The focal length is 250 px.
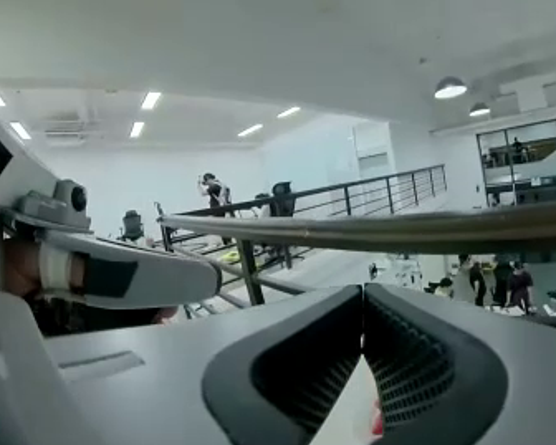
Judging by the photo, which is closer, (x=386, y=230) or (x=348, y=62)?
(x=386, y=230)

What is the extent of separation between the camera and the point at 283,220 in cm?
81.3

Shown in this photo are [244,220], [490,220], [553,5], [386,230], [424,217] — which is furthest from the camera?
[553,5]

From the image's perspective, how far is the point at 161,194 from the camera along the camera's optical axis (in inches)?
289.90

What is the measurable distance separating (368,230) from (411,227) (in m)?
0.11

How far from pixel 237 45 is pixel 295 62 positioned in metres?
0.81

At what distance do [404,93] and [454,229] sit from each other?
5.51 metres

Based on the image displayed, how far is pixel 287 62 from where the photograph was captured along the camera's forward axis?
9.043ft

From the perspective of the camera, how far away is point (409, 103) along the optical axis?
4647 mm

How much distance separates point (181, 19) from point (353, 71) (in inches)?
105.89

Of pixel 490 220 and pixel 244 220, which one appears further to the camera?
pixel 244 220

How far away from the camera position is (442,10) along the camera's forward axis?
7.762 ft

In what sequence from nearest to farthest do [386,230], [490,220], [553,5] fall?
[490,220] → [386,230] → [553,5]

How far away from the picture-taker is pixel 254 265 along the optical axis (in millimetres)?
1120

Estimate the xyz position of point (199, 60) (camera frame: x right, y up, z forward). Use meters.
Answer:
(-0.883, 1.535, 2.238)

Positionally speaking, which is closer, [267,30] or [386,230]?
[386,230]

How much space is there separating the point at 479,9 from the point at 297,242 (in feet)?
15.30

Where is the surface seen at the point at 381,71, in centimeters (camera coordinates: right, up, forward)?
(184.4, 287.0, 388.7)

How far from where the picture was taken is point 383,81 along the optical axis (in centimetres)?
396.9

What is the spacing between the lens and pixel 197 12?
2.08 metres

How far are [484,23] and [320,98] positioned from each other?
3369mm

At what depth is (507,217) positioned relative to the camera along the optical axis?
29.6 centimetres

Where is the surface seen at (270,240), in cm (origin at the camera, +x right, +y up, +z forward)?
(-2.5, -6.1, 87.6)
